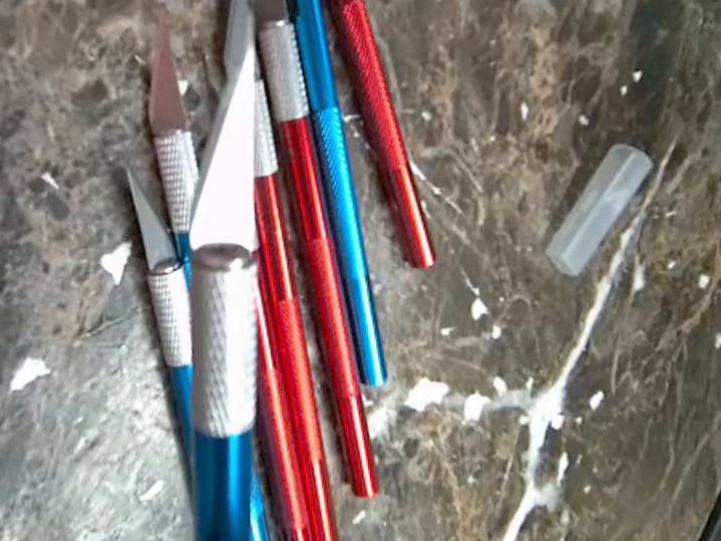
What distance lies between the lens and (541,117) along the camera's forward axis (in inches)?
8.54

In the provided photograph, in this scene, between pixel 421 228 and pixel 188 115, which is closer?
pixel 188 115

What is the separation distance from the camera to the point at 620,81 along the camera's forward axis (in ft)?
0.78

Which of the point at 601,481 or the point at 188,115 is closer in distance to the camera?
the point at 188,115

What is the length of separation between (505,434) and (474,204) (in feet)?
0.23

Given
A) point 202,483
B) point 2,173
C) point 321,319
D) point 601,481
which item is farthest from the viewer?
point 601,481

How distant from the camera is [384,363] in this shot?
0.18 m

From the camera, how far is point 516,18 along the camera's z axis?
8.08 inches

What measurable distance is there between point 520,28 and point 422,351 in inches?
3.65

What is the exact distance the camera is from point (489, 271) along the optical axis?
212 mm

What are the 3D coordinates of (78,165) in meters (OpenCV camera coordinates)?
(-0.059, -0.021, 0.132)

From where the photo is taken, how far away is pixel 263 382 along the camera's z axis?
0.527ft

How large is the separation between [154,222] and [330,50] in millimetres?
61

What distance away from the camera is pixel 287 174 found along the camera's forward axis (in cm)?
16.1

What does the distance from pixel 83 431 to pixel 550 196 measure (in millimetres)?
153

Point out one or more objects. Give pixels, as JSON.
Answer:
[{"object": "blue carving knife", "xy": [224, 362]}]

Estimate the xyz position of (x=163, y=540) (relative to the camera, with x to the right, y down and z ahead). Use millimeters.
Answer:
(-47, 59, 157)

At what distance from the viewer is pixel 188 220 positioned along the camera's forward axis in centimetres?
14.2
